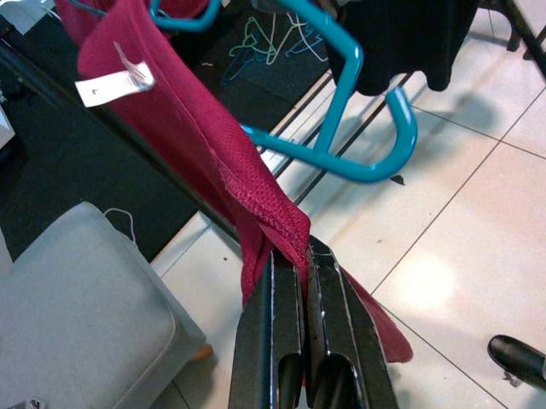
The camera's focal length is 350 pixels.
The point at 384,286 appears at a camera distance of 94.3 cm.
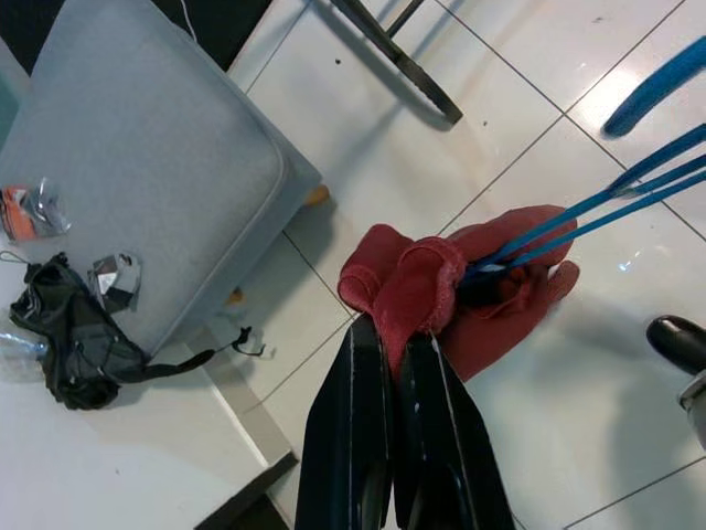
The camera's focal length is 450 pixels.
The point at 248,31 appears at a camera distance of 110.0 cm.
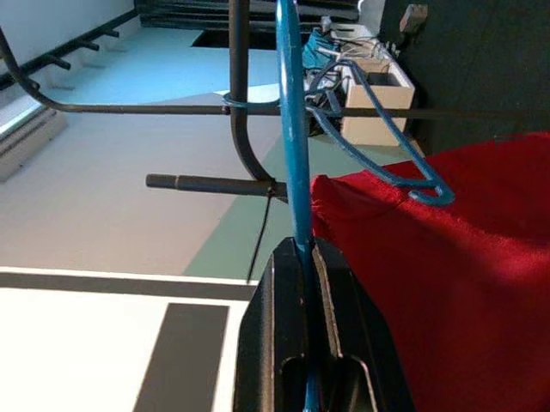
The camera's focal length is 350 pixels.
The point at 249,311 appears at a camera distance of 7.7 cm.
